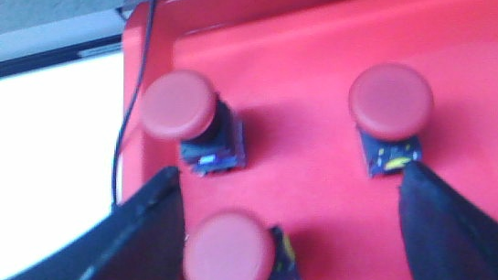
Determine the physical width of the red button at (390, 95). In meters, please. 0.037 m
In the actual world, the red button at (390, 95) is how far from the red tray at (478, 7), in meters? 0.142 m
